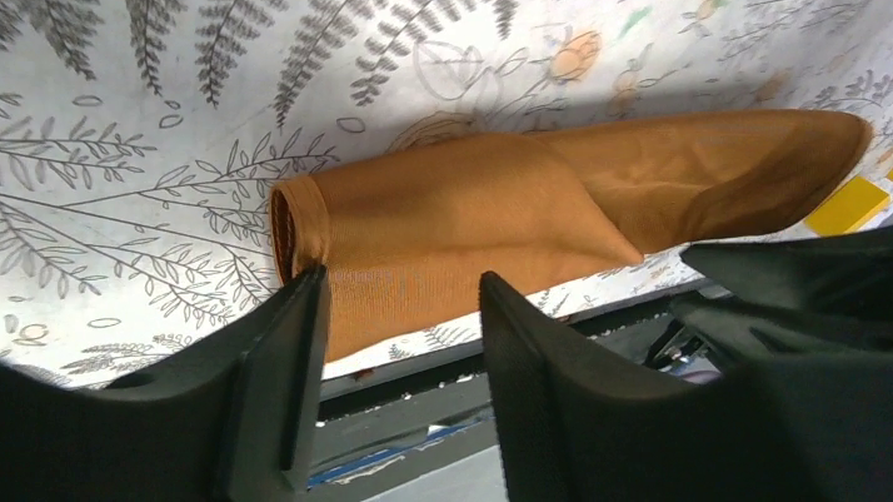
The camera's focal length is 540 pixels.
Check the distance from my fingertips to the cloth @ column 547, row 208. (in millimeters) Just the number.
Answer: 59
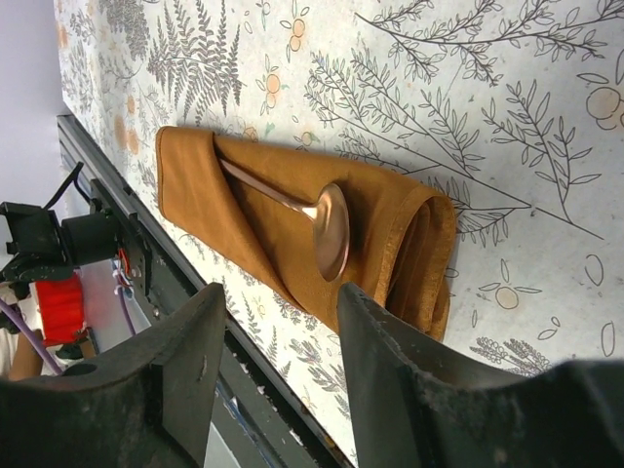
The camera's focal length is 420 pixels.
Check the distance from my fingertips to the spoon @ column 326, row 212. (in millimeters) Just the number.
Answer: 78
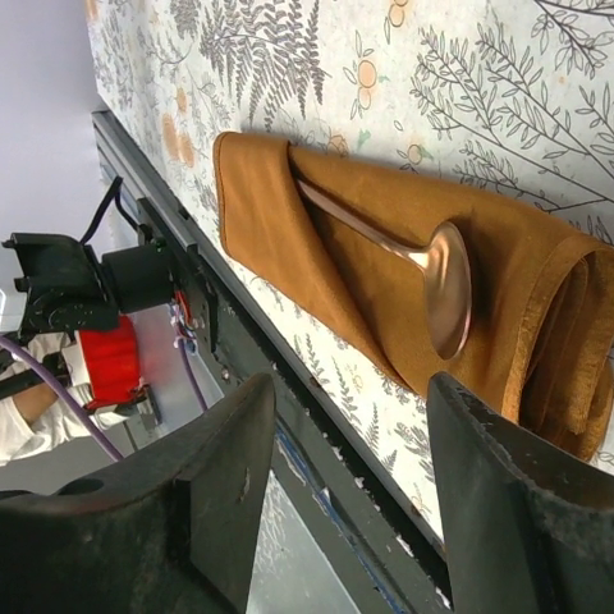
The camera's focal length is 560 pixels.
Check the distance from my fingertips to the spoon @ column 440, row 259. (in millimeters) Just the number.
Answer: 74
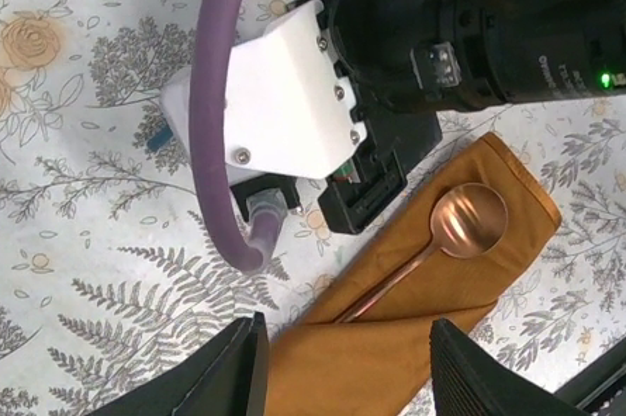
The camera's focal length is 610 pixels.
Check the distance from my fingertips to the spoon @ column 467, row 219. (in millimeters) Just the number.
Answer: 264
